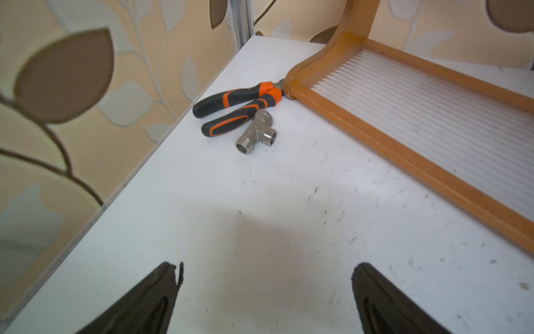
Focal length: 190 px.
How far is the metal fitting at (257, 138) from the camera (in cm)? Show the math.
Actual span ≈ 5.6 cm
Opposite edges: (246, 154), (272, 117)
Span in the image = √((272 − 246)² + (154 − 117)²) = 45 px
Depth = focal length × actual span / span in the image = 190 × 5.6 / 45 = 23.6 cm
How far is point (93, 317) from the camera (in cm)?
15.0
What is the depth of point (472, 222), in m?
0.17
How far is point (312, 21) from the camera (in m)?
0.37
